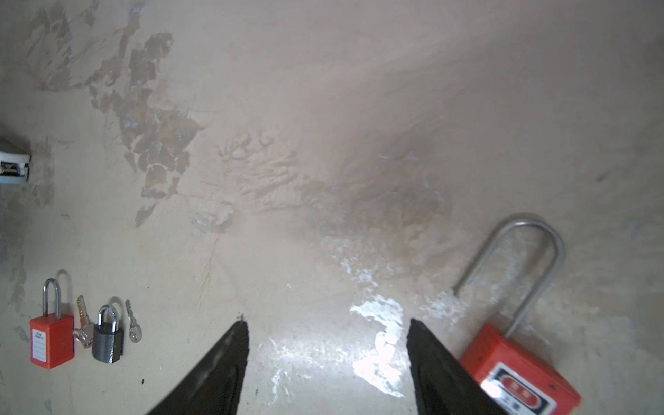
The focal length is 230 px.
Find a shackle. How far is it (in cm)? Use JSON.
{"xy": [522, 219], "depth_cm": 12.9}
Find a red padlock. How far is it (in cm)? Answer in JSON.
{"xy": [52, 327], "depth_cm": 25.0}
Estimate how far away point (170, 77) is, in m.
0.215
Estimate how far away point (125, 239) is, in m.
0.236
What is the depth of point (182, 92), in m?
0.210
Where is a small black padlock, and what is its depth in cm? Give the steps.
Location: (107, 334)
Edges: (93, 332), (123, 335)
Size in pixels = sqrt((123 - 93)**2 + (335 - 332)**2) = 30 px
Physical size ~ 2.9 cm
Depth = focal length * physical size / size in pixels = 230 * 2.9 / 30 = 22.2 cm
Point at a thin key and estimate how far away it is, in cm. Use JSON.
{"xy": [135, 329], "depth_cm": 23.1}
